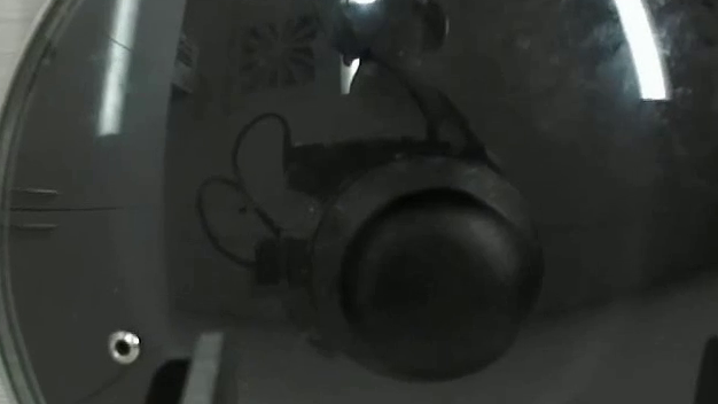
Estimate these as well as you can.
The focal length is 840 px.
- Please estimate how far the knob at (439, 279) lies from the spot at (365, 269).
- 18 mm
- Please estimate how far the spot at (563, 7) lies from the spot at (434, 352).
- 99 mm
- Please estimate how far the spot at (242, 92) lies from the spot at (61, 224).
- 66 mm
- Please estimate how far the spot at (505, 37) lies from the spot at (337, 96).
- 48 mm
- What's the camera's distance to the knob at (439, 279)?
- 207 mm
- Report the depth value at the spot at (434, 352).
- 208 mm
